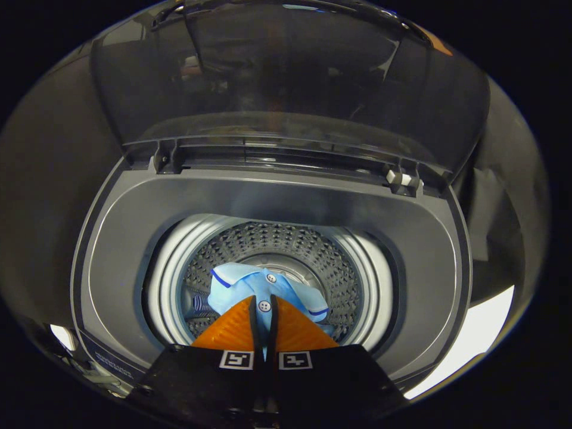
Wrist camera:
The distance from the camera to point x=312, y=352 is 62 millimetres.
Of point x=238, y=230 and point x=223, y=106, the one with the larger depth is point x=238, y=230.
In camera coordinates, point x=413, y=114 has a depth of 114 millimetres.
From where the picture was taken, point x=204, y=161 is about 180 millimetres away.
